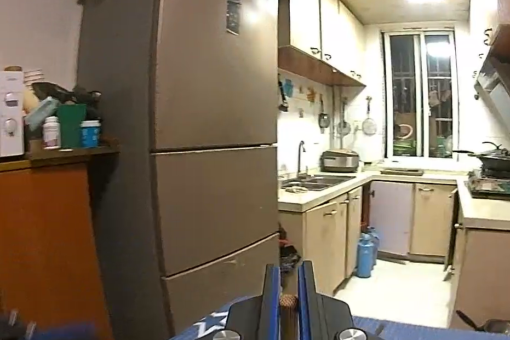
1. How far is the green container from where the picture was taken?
811 millimeters
